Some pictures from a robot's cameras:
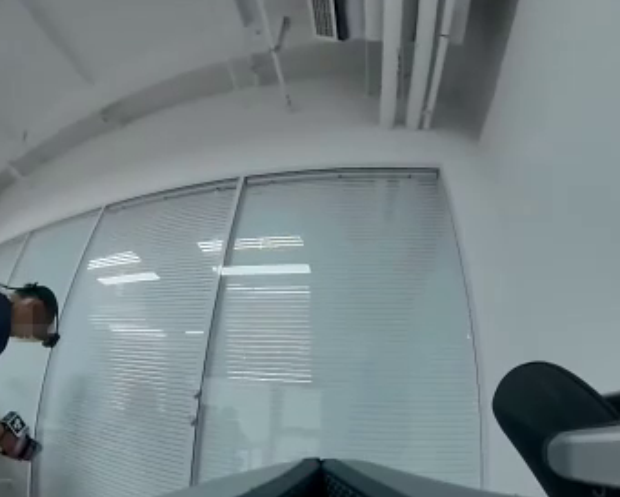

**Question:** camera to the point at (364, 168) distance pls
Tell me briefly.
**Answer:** The camera is 1.49 m from the point at (364, 168).

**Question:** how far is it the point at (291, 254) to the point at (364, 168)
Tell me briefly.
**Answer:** Close to 0.63 m.

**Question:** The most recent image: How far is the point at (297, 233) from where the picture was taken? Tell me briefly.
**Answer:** Around 1.32 m.

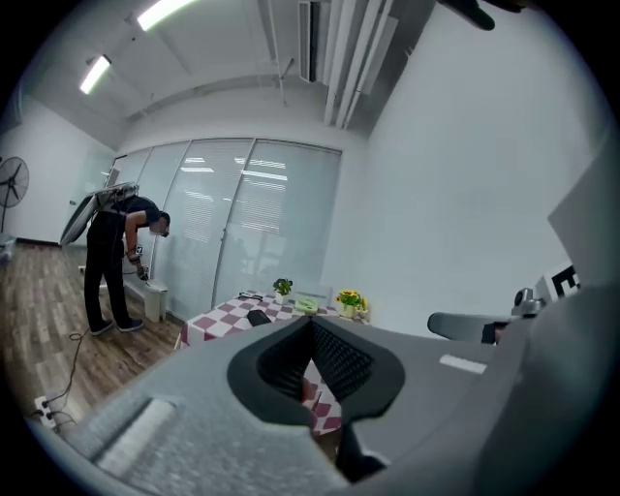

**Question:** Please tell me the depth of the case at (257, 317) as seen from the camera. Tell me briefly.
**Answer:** Approximately 0.52 m.

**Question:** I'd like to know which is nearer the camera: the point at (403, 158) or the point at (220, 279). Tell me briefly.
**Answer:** The point at (403, 158) is the nearer one.

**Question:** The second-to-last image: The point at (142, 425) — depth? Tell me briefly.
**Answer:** The camera is 0.88 m from the point at (142, 425).

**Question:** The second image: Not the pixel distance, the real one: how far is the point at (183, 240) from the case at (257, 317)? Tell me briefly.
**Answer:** My estimate is 1.60 m.

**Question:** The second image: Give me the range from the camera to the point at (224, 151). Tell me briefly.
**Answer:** 1.50 m from the camera.

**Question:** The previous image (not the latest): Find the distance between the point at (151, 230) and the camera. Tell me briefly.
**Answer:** Estimated at 1.52 m.

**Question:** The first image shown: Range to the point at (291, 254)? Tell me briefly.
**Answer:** Estimated at 1.25 m.

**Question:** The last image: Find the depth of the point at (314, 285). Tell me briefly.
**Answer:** 1.37 m from the camera.

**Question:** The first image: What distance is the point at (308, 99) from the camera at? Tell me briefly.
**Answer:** About 2.02 m from the camera.

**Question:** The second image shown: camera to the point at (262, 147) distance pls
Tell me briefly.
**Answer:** The point at (262, 147) sits about 1.52 m away.

